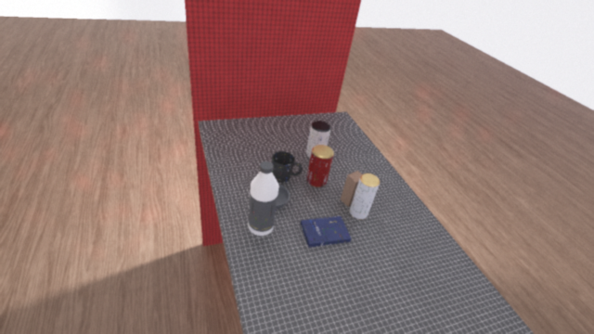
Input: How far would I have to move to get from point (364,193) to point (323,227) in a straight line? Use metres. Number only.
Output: 0.143
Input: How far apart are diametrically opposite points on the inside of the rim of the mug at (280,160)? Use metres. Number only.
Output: 0.066
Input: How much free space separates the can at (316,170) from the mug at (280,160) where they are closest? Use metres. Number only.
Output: 0.018
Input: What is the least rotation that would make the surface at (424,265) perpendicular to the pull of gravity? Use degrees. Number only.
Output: 0
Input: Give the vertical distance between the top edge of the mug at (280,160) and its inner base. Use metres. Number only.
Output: 0.070
